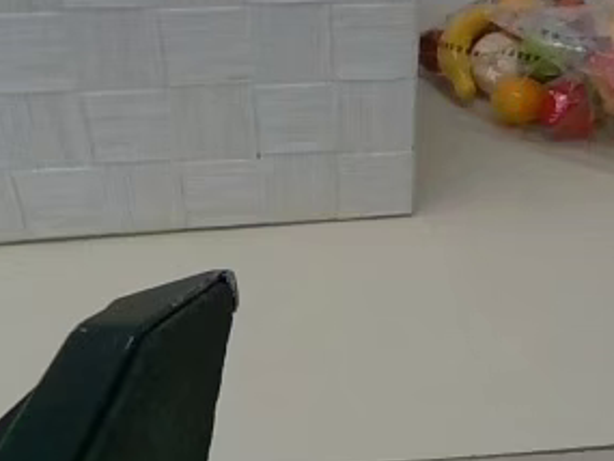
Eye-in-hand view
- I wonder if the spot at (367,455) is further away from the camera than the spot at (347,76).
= no
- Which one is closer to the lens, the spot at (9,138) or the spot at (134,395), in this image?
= spot at (134,395)
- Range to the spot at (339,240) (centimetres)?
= 36.2
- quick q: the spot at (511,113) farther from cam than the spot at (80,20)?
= yes
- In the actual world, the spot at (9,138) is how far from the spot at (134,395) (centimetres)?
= 29.0
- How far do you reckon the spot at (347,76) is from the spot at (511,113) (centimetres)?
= 12.8
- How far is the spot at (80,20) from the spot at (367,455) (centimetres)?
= 18.2
